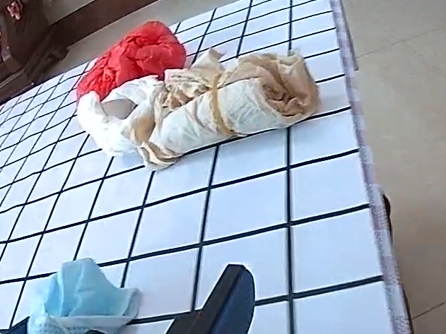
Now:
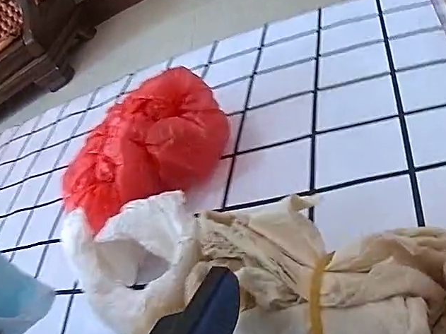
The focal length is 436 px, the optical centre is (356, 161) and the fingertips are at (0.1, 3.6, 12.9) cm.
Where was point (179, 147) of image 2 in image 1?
[157, 60]
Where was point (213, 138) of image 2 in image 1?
[177, 56]
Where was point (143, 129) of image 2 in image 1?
[134, 51]
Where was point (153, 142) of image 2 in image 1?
[140, 57]
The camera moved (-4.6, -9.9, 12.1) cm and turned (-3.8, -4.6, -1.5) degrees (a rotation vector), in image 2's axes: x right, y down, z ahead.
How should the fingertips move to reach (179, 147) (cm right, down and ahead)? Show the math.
Match in image 1: (157, 60)
Lens distortion: too large to triangulate
Depth by eye ≈ 20.0 cm
Right of the camera ≈ -8.6 cm
Down from the camera ≈ -0.7 cm
From the fingertips = (right, down, depth) − fingertips = (-8.6, -0.7, 20.0) − (0.1, 3.6, 12.9) = (-8.7, -4.3, 7.1) cm
Between the fingers? no
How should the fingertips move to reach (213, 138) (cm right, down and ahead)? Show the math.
Match in image 1: (177, 56)
Lens distortion: too large to triangulate
Depth by eye ≈ 21.1 cm
Right of the camera ≈ -7.2 cm
Down from the camera ≈ -1.2 cm
From the fingertips = (right, down, depth) − fingertips = (-7.2, -1.2, 21.1) − (0.1, 3.6, 12.9) = (-7.3, -4.8, 8.2) cm
Between the fingers? no
